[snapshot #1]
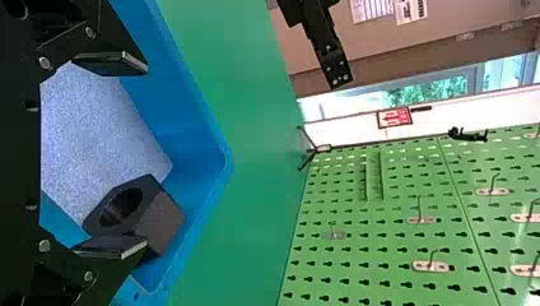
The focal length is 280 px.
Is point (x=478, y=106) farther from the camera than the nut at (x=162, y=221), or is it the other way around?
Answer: Point (x=478, y=106).
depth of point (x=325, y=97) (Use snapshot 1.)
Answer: 363.7 cm.
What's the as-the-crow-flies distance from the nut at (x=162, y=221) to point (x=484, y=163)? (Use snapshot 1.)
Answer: 100.7 cm.
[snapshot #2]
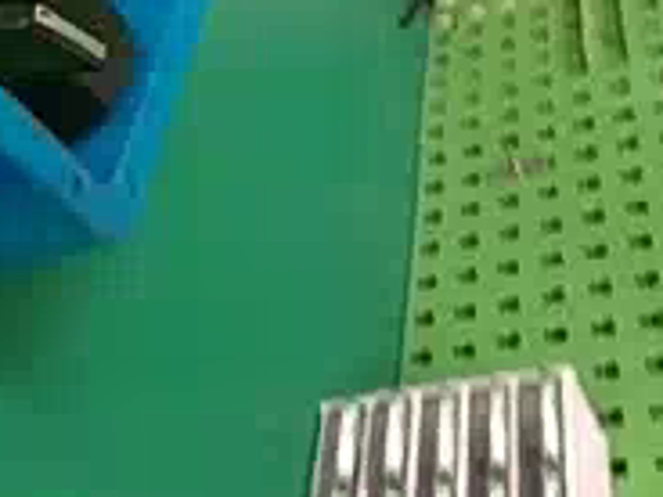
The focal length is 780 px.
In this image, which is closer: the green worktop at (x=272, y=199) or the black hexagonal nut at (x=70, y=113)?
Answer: The black hexagonal nut.
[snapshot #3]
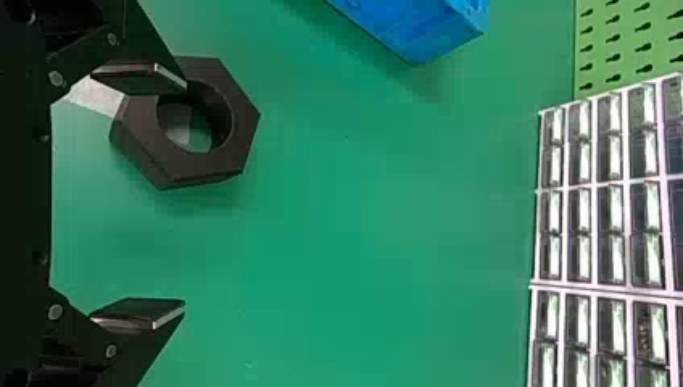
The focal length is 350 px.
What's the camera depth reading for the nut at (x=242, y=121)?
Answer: 25.6 cm.
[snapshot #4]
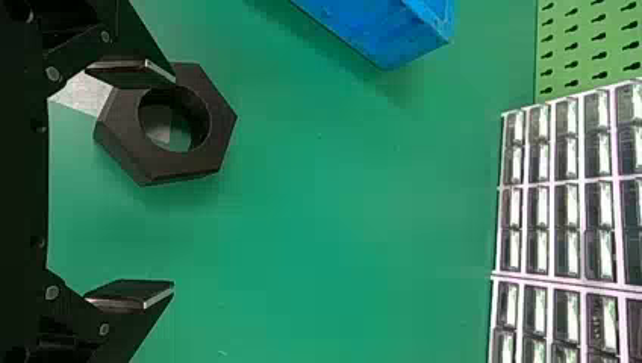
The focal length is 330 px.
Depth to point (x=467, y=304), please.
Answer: 53.1 cm.
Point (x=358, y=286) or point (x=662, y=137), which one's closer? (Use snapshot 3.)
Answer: Point (x=358, y=286).
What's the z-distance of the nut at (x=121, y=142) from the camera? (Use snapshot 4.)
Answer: 21.6 cm.
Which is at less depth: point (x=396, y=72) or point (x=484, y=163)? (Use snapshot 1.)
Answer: Point (x=484, y=163).
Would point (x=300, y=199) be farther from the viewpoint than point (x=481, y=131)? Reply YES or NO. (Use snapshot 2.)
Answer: NO.
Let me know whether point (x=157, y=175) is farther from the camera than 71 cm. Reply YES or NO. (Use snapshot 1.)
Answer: NO.
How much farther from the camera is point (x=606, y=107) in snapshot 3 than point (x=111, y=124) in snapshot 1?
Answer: 22.5 cm.
